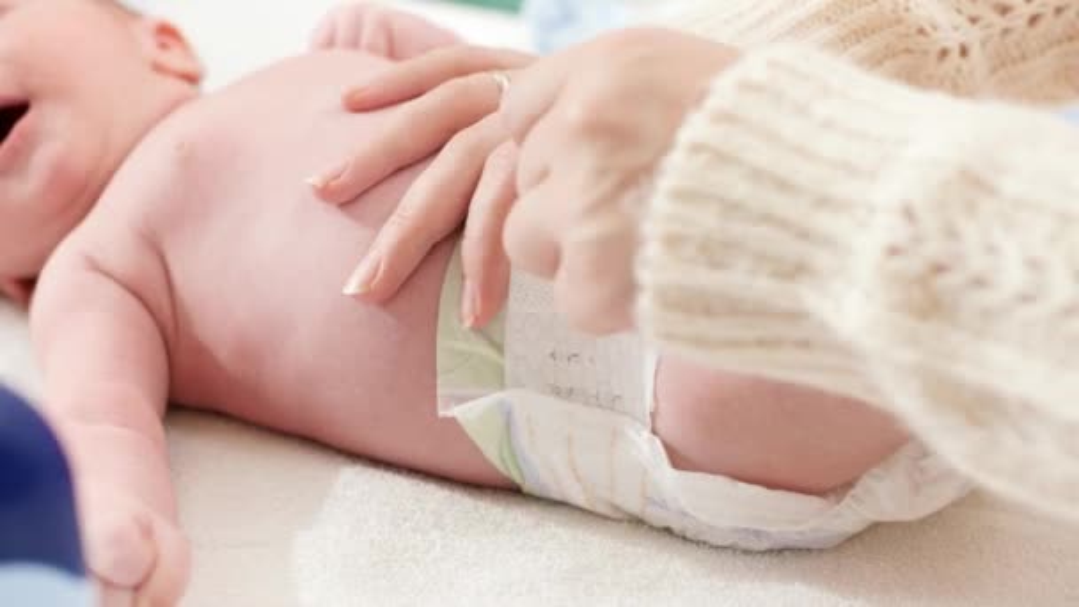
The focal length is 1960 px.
Tell me how wide the ribbed cuff at pixel 778,213 is. Use inches. Use a full sentence.
=> The ribbed cuff at pixel 778,213 measures 3.2 inches across.
Straight-line distance, the ribbed cuff at pixel 778,213 to the white diaper at pixel 629,465 (inches)? Use a full sentence.
=> The ribbed cuff at pixel 778,213 and the white diaper at pixel 629,465 sit about 7.6 inches from each other.
